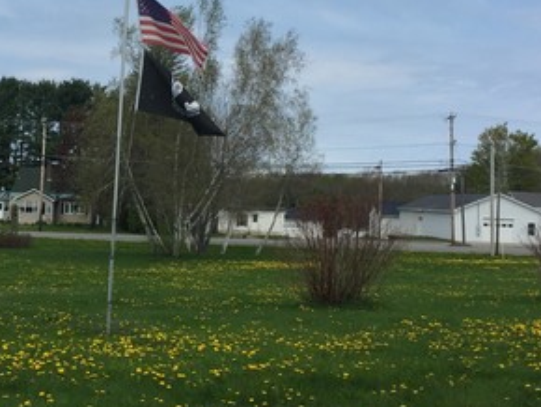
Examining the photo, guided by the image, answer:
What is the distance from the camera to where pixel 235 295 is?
19.8 metres

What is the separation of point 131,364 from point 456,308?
884 cm

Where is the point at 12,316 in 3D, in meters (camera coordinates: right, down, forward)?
(-4.05, 1.79, 14.54)

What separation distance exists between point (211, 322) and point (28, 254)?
79.5ft

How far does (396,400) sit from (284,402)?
1025mm

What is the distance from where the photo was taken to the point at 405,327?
46.5ft

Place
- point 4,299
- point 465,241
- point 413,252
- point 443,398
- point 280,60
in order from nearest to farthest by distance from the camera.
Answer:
point 443,398 < point 4,299 < point 280,60 < point 413,252 < point 465,241

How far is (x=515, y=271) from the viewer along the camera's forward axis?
1395 inches

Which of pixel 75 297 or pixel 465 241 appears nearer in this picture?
pixel 75 297

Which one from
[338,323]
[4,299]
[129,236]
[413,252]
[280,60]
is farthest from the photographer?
[129,236]

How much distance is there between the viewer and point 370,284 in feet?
58.3

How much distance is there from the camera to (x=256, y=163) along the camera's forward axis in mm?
39056

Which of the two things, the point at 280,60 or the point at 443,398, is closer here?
the point at 443,398

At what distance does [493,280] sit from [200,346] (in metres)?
18.2

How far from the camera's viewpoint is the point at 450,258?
153 ft

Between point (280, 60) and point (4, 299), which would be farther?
point (280, 60)

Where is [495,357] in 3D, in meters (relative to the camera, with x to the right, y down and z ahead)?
(2.54, 1.74, 11.43)

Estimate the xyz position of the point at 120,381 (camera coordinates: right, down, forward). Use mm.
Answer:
(-1488, 1755, 9320)

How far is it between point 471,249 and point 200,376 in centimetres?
5514

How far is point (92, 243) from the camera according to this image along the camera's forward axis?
47.9 metres

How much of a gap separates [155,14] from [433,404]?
6787 mm

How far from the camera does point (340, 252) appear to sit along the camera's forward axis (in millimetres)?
16954

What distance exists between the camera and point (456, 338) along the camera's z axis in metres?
13.0
